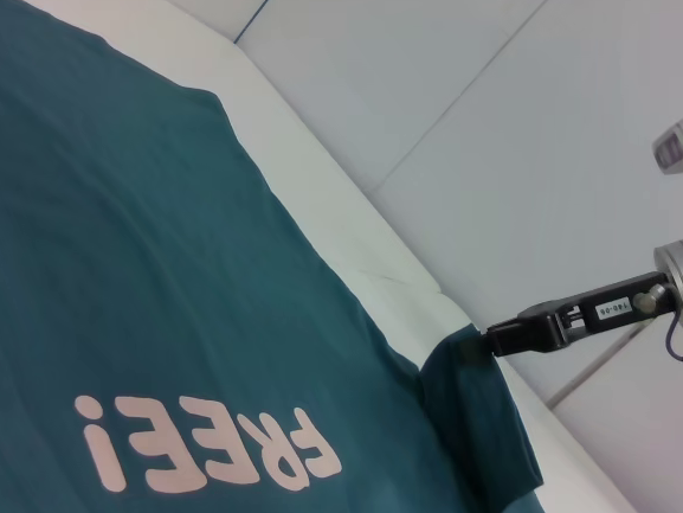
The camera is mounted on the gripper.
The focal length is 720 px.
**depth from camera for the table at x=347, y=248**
It's roughly 77.6 cm from the lens.

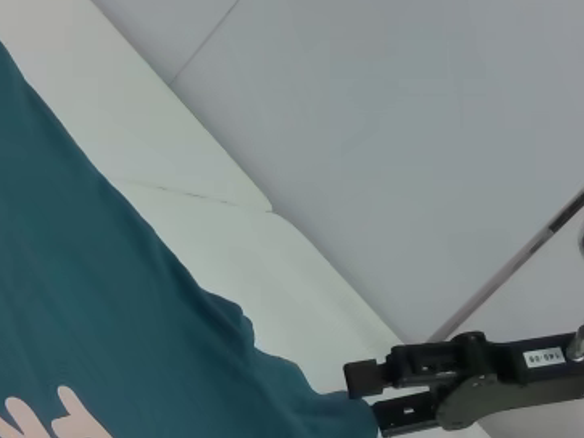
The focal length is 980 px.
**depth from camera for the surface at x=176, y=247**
It's roughly 66.0 cm from the lens.

